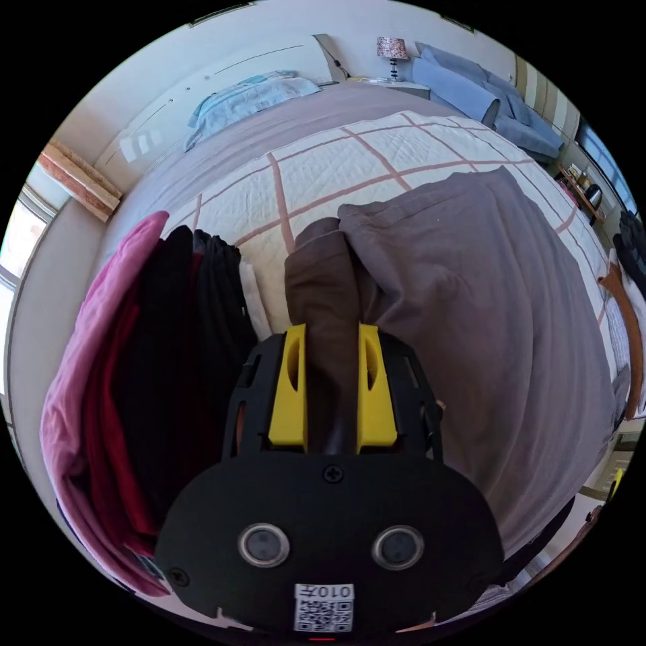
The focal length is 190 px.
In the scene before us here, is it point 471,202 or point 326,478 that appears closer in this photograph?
point 326,478

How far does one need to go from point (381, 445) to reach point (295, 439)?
32mm

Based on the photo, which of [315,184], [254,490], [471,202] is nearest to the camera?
[254,490]

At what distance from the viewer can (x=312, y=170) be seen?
270 millimetres

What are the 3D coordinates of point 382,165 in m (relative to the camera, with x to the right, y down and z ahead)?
(0.099, -0.284, 0.245)

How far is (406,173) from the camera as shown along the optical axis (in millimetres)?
232

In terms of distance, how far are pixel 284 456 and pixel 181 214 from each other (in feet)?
1.825

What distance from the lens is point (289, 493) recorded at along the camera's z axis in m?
0.041

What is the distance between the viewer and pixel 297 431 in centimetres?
6.5

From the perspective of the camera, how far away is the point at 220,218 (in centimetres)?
28.4

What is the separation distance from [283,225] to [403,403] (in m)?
0.263

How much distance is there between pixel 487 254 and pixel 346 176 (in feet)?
0.793

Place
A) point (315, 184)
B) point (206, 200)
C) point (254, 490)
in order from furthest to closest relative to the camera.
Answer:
1. point (206, 200)
2. point (315, 184)
3. point (254, 490)

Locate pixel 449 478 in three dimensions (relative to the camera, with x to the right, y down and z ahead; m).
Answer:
(0.040, 0.048, 0.041)

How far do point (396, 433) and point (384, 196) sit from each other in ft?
0.941

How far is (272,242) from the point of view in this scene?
9.32 inches

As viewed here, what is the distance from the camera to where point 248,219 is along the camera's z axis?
0.262 metres

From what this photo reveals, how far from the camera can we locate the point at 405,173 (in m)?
0.232

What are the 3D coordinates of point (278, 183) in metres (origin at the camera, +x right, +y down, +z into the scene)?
(-0.086, -0.265, 0.276)

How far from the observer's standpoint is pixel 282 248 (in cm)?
23.0

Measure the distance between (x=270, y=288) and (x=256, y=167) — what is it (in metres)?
0.338

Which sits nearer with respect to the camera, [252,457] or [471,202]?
[252,457]

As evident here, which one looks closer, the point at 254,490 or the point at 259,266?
the point at 254,490
